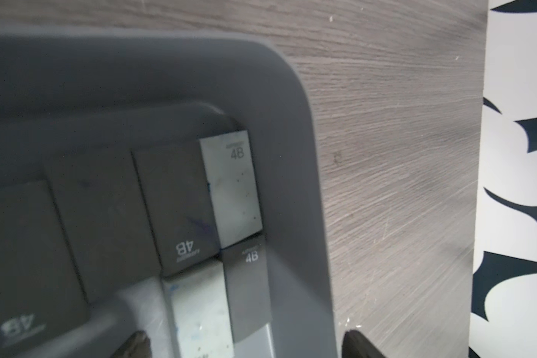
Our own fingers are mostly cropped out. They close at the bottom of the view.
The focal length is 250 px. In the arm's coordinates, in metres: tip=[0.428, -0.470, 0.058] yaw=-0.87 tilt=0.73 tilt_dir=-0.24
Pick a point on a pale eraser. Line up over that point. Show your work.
Pale eraser: pixel (202, 330)
Spot straight below the gripper: (220, 328)
Gap right in the picture ≈ -0.008 m
Gap up in the picture ≈ 0.001 m
Picture right, in the arm's axes = (cos(yaw), sin(yaw)) = (cos(-0.87), sin(-0.87)) = (0.645, -0.764)
Picture up, in the arm's axes = (-sin(yaw), cos(yaw)) = (0.764, 0.645)
Move = gap right × picture right + gap up × picture up = -0.008 × (0.645, -0.764) + 0.001 × (0.764, 0.645) = (-0.004, 0.007) m
New position = tip + move = (0.428, -0.470) + (-0.004, 0.007) = (0.424, -0.463) m
Distance to move = √((-0.004)² + 0.007²) = 0.008 m
Lined up already (within 0.02 m)? 0.008 < 0.02, so yes
